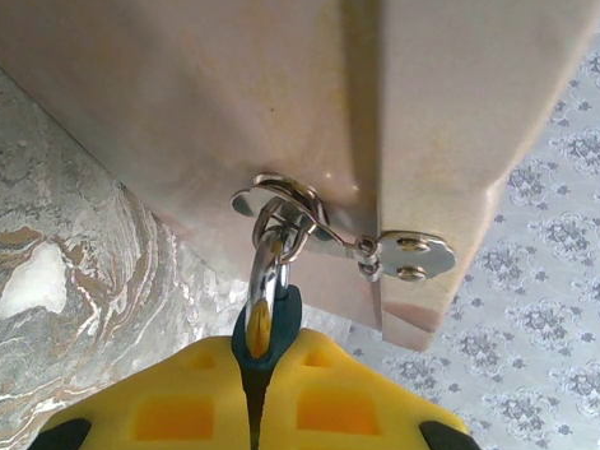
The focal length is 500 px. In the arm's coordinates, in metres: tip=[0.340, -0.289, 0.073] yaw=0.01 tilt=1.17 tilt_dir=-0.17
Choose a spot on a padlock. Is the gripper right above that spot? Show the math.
Padlock: at (266, 307)
Going straight down, the gripper lands at: (29, 281)
Offset right in the picture ≈ 0.004 m
Offset up in the picture ≈ 0.013 m, after correcting for the viewing angle (in raw pixels, the point is below the landing spot)
Picture right, in the arm's axes = (cos(yaw), sin(yaw)) = (cos(0.01), sin(0.01)) = (1.000, 0.010)
Picture up, in the arm's axes = (-sin(yaw), cos(yaw)) = (-0.010, 1.000)
Move = offset right · picture right + offset up · picture up = 0.004 · (1.000, 0.010) + 0.013 · (-0.010, 1.000) = (0.004, 0.013) m
Goal = tip + move = (0.340, -0.289) + (0.004, 0.013) = (0.344, -0.276) m
Distance to move = √(0.004² + 0.013²) = 0.014 m
Lined up (within 0.02 m)? 0.014 < 0.02, so yes
